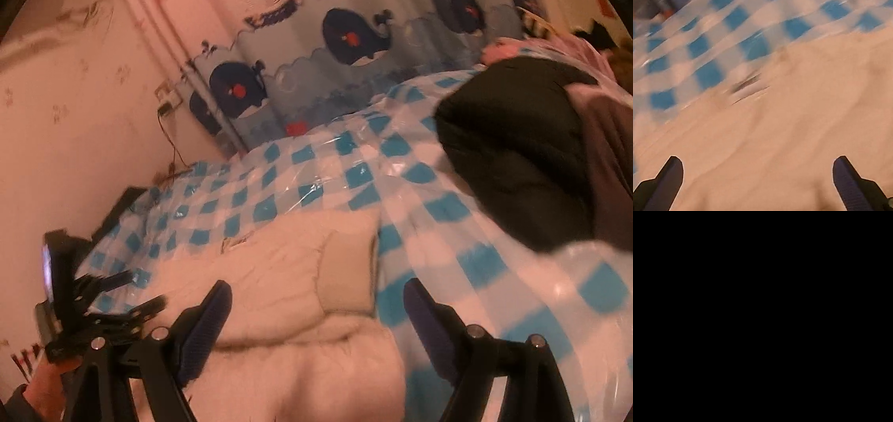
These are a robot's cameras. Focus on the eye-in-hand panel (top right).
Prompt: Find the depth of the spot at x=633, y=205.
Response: It's roughly 7.0 centimeters from the lens.

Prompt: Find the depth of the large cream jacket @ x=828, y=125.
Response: It's roughly 25.4 centimeters from the lens.

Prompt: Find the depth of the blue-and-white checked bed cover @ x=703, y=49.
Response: It's roughly 45.8 centimeters from the lens.

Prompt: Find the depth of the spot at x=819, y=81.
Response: It's roughly 30.1 centimeters from the lens.

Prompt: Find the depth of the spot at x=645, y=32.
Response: It's roughly 55.4 centimeters from the lens.

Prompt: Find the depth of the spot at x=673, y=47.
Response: It's roughly 49.4 centimeters from the lens.

